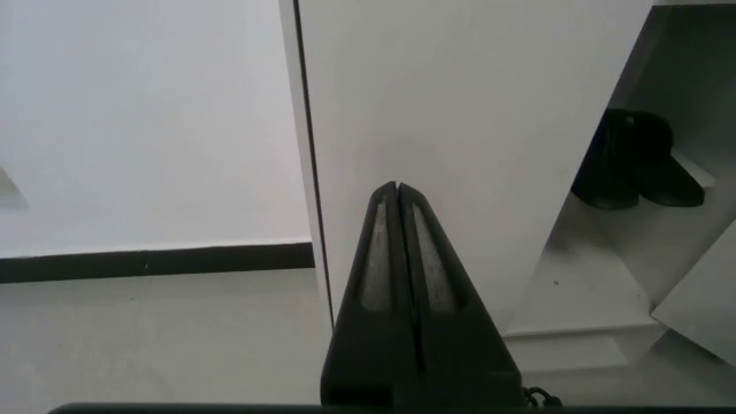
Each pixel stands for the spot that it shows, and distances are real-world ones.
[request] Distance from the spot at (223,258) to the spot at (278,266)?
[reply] 9.2 cm
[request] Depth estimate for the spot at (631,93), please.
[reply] 49.8 cm
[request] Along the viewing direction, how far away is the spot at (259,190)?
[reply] 56.7 cm
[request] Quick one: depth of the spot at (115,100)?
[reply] 46.5 cm
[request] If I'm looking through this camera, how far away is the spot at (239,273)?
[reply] 66.2 cm
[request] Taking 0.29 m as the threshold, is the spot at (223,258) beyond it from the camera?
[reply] yes
